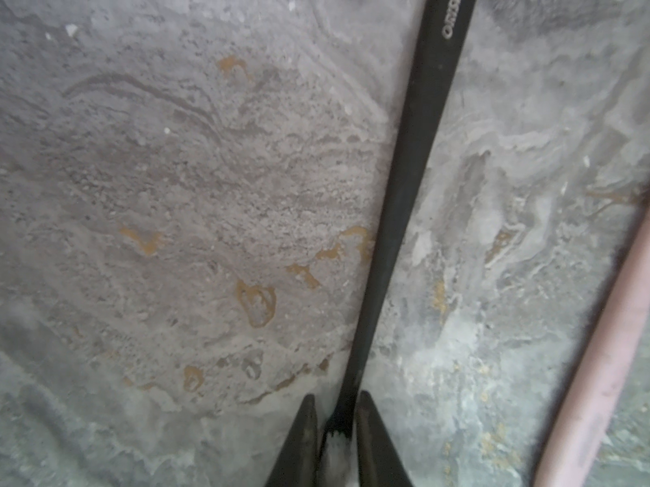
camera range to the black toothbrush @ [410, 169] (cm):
9.2
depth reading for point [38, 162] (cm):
9.4
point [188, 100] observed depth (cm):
9.3
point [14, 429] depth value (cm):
9.8
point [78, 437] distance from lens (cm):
9.8
